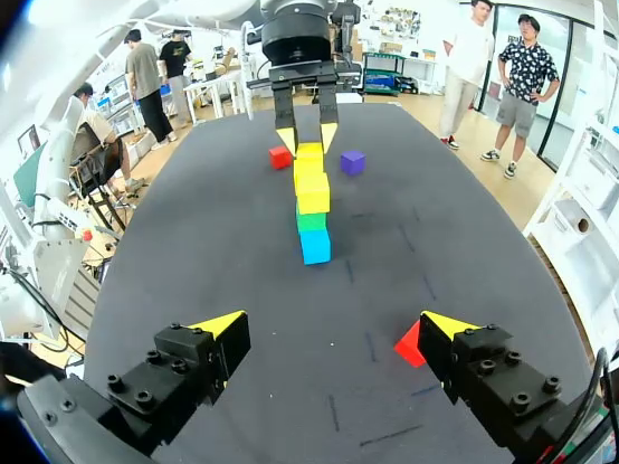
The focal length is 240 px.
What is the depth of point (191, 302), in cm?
22.4
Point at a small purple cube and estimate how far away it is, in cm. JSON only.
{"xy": [351, 159], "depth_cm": 37.6}
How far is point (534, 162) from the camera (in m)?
2.108
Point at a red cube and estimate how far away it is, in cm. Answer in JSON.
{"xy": [282, 159], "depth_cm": 39.7}
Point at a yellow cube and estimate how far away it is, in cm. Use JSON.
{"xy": [314, 189], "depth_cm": 21.7}
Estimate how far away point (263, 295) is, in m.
0.238
